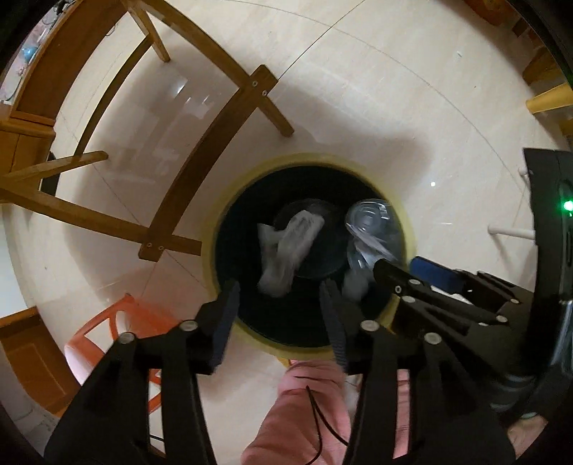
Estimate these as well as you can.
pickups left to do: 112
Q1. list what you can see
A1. A black gripper, a round container with crumpled translucent items, wooden furniture, a reddish-orange plastic object, pink clothing and a pale tiled floor.

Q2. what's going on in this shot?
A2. A black gripper is held over a round, dark-bottomed container with crumpled translucent items in it, on a pale floor next to some wooden furniture.

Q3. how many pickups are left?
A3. There are 112 pickups left.

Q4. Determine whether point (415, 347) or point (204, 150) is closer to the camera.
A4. point (415, 347)

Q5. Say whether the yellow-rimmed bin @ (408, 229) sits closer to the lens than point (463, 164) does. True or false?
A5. true

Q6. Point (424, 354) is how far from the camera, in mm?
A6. around 57mm

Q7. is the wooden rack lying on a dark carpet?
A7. No, the floor is pale and shiny.

